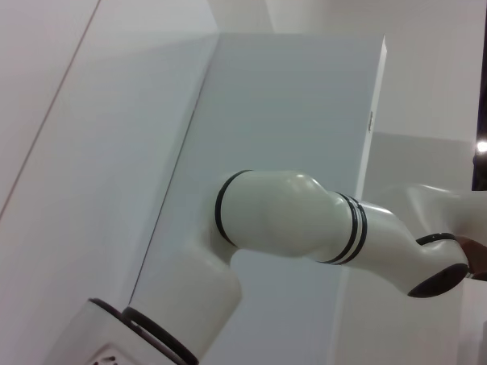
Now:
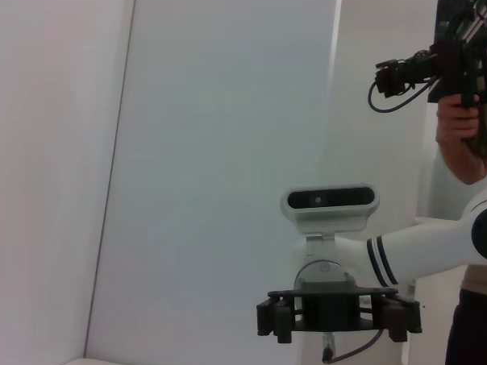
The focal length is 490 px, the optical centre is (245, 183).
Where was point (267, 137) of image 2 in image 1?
[288, 273]
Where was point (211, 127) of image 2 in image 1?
[235, 258]
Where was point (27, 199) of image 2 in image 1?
[46, 301]
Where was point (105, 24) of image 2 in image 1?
[153, 157]
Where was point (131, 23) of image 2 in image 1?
[178, 160]
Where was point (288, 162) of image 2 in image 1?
[307, 301]
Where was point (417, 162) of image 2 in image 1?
[456, 334]
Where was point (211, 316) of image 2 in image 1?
out of view
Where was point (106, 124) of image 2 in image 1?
[137, 244]
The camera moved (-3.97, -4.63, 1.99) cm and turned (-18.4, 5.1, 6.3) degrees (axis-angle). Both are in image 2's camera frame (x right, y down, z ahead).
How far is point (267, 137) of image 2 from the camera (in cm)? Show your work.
Match in image 1: (288, 273)
Lens distortion: small
Without the rotation = (288, 273) rotated by (18.4, -5.1, -6.3) degrees = (245, 112)
Parallax in y = 112 − 137 = -25 px
Pixels from centre = 112 − 183 = -71 px
Depth = (focal length × move down − pixels from centre × move ahead) / parallax = (490 × (-4.63) − (-71) × 1.99) / (-25) = (-2268.7 − (-141.29)) / (-25) = -2127.41 / (-25) = 85.1 cm
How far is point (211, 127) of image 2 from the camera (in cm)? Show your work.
Match in image 1: (235, 258)
Lens distortion: small
Without the rotation = (235, 258) rotated by (18.4, -5.1, -6.3) degrees = (190, 103)
Parallax in y = 103 − 127 = -24 px
Pixels from centre = 103 − 183 = -80 px
Depth = (focal length × move down − pixels from centre × move ahead) / parallax = (490 × (-4.63) − (-80) × 1.99) / (-24) = (-2268.7 − (-159.2)) / (-24) = -2109.5 / (-24) = 87.9 cm
